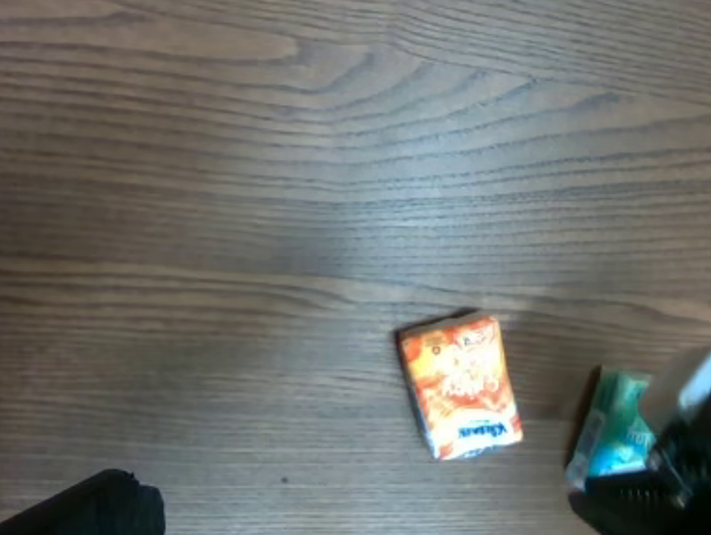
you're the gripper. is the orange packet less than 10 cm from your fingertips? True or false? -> false
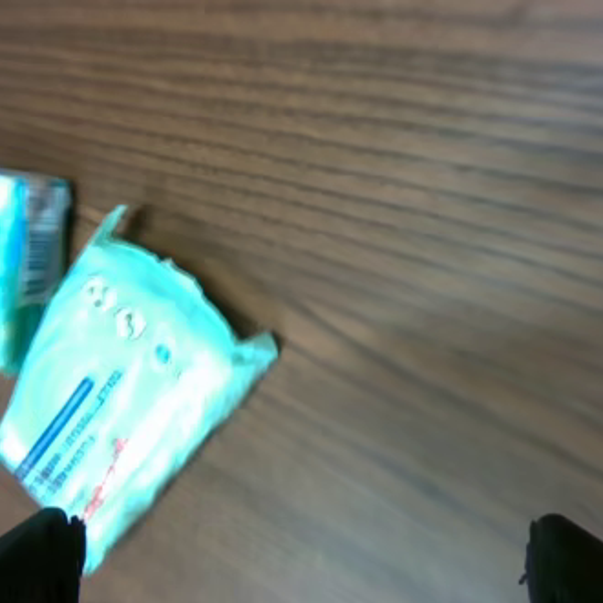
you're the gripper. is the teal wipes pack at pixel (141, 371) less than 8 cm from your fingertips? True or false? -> false
